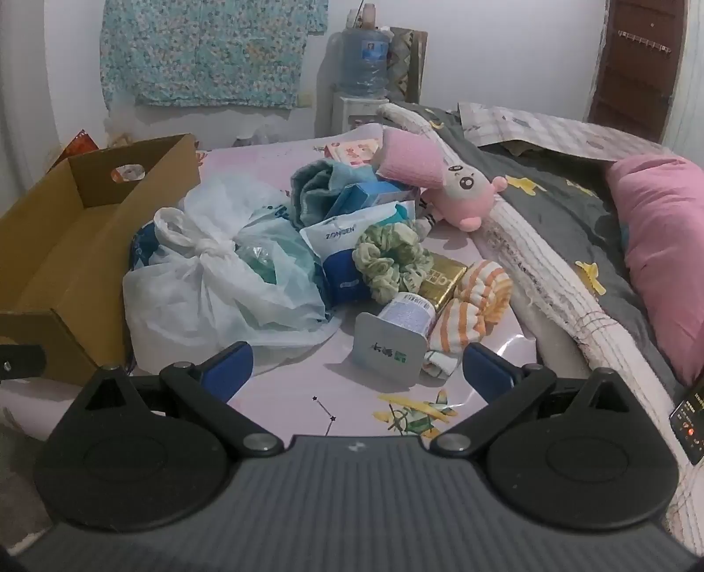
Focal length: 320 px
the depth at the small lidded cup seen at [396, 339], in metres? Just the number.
0.256
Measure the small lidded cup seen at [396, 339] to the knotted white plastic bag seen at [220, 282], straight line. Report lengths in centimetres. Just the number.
14.9
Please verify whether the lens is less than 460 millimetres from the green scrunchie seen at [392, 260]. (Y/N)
Y
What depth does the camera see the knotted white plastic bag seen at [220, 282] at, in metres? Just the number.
0.256
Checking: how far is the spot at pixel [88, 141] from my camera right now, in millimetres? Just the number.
1107
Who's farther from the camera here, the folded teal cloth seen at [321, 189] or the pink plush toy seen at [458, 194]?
pink plush toy
